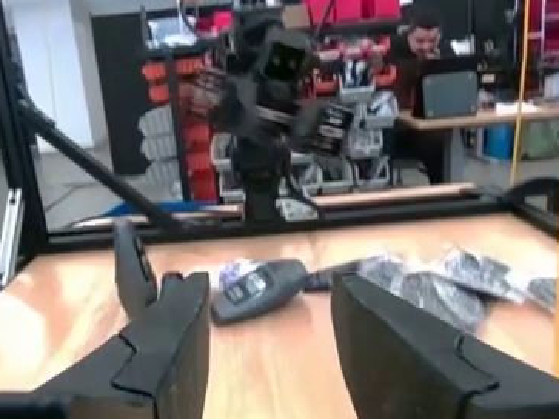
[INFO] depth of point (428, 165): 274.6 cm.
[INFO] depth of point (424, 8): 449.0 cm.
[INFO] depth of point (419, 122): 228.7 cm.
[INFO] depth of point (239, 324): 51.0 cm.
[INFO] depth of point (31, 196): 72.4 cm.
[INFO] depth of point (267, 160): 72.8 cm.
